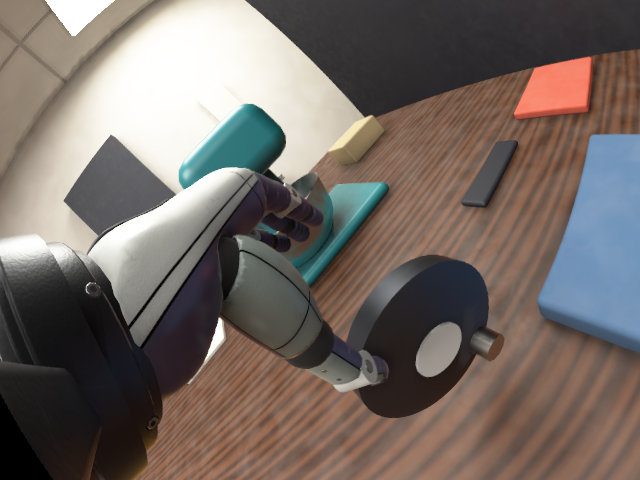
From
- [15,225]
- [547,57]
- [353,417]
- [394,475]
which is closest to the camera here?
[394,475]

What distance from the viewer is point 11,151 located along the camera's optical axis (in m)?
1.30

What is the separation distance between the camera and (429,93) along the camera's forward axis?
95.5 centimetres

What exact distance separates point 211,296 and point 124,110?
255.3cm

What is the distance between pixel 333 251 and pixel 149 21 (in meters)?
2.71

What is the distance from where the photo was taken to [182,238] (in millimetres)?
67

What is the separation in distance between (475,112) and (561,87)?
240 millimetres

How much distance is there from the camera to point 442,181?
497mm

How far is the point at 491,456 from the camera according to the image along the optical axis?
16.0 cm

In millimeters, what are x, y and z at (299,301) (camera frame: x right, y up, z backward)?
(-7, -20, -90)

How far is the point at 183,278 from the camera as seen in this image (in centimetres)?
6.1

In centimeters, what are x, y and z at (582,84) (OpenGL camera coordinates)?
(47.6, 28.2, -29.8)

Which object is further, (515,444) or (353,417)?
(353,417)

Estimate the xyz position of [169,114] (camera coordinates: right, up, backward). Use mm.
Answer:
(-1225, 1021, -1926)

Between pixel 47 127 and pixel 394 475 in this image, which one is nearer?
pixel 394 475

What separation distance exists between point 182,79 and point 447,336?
254.9 centimetres

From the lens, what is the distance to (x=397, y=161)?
0.71m

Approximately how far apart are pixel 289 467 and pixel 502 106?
78.0 centimetres

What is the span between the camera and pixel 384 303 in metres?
0.15

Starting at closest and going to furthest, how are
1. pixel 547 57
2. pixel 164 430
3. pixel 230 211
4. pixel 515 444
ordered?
1. pixel 230 211
2. pixel 515 444
3. pixel 547 57
4. pixel 164 430

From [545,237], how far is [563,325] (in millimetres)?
116

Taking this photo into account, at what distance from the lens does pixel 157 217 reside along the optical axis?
68mm

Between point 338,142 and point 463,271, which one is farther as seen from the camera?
point 338,142
